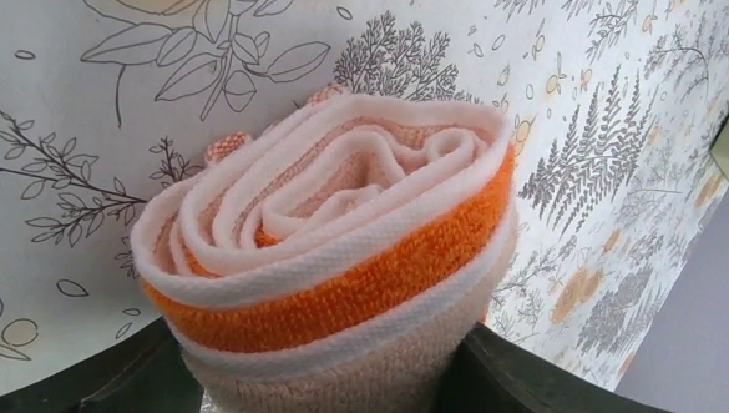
The real-world distance between pixel <717, 291> and pixel <100, 96> is approximately 79.4 centimeters.
The straight-line distance between pixel <317, 409> and pixel <646, 291> is 56.8 centimeters.
Pixel <718, 268> appears at a camera distance of 70.8 centimeters.
Pixel <688, 24> sits 33.3 centimeters from the camera.
Pixel <717, 291> appears at a camera distance of 70.7 centimeters.
The distance separating pixel <688, 24> and pixel <619, 250> is roughly 17.5 centimeters.
